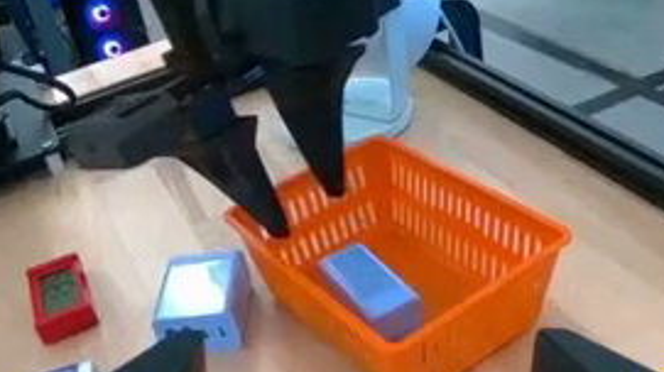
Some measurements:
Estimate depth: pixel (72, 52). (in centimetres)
The depth is 219.1 centimetres.
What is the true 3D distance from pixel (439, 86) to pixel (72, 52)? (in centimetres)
That's roughly 176.2 centimetres.
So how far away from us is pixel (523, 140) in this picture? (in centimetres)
Estimated at 56.0 centimetres.
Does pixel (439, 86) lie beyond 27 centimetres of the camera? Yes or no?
yes
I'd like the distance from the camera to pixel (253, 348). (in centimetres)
Its depth is about 42.7 centimetres.
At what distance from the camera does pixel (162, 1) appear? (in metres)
Depth: 0.357 metres.
